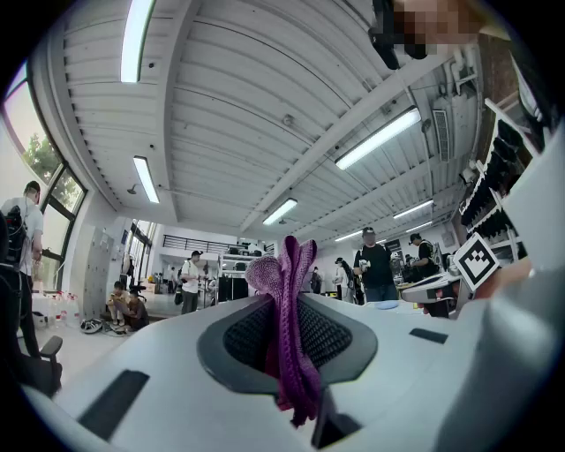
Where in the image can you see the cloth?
[287, 318]

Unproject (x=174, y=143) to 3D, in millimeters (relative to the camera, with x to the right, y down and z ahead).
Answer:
(-1537, -1188, 1382)

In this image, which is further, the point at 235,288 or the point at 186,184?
the point at 235,288

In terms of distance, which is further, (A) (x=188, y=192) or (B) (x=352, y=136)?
(A) (x=188, y=192)

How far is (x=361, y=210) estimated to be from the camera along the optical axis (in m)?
3.552

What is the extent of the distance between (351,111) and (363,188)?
5.967 feet

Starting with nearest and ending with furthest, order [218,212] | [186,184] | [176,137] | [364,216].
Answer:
[176,137] → [186,184] → [218,212] → [364,216]

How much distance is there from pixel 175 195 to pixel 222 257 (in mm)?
1852

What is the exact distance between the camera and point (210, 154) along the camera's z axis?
1690 mm

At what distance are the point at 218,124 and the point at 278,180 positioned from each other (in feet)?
4.432

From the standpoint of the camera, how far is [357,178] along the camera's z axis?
7.709ft

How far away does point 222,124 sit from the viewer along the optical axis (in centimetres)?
132.4

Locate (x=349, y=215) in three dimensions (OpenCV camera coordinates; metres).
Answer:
(2.017, -0.356, 3.842)

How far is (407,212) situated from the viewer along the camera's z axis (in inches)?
123.73

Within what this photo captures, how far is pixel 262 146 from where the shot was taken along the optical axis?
1689 millimetres

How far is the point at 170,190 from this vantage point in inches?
79.18

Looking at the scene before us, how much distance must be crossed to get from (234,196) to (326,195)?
201.8 centimetres

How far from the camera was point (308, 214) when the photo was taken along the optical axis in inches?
144.50
